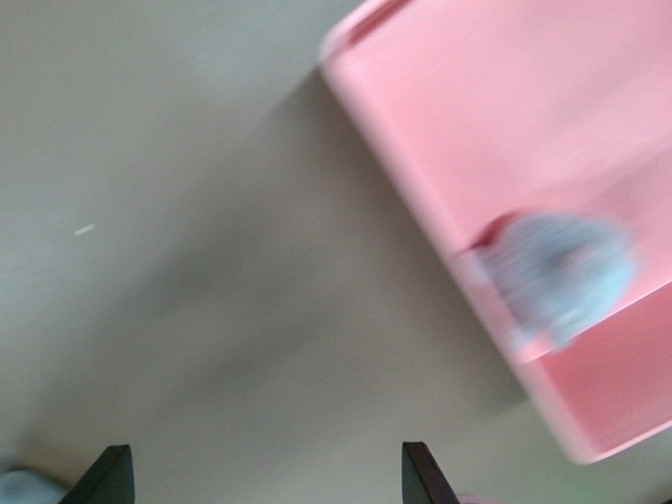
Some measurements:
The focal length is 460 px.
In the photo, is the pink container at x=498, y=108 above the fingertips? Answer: yes
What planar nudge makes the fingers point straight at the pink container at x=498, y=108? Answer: 14.6 centimetres to the right / 16.0 centimetres up
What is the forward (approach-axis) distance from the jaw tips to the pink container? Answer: 15.7 centimetres
